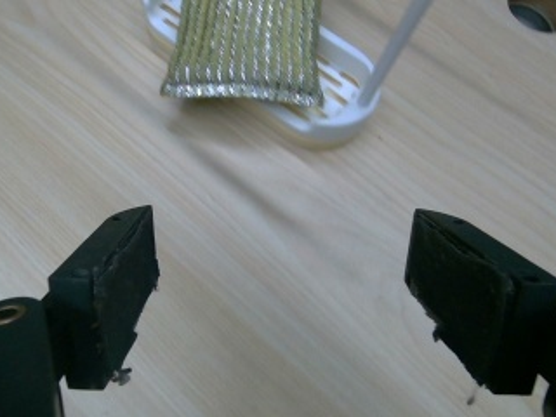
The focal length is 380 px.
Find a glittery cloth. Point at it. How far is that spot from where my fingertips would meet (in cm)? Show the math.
Where the fingertips would meet: at (277, 237), depth ~ 11.2 cm
Glittery cloth: at (244, 52), depth ~ 21.0 cm
Forward = object depth - fingertip depth = 21.0 - 11.2 = 9.8 cm
Right of the fingertips ~ -1.1 cm
Down from the fingertips ~ -9.6 cm
Distance = sqrt(forward**2 + right**2 + down**2) = sqrt(9.8**2 + (-1.1)**2 + (-9.6)**2) = 13.8 cm
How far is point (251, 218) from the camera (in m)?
0.21
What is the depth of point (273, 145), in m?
0.23
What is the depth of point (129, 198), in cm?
21.4
